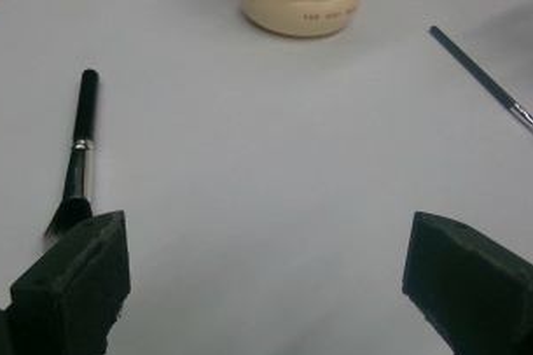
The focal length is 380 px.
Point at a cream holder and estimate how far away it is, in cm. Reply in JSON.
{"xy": [297, 18], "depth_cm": 29.5}
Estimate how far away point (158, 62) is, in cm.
28.6
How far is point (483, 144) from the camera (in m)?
0.244
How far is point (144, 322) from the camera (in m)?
0.164
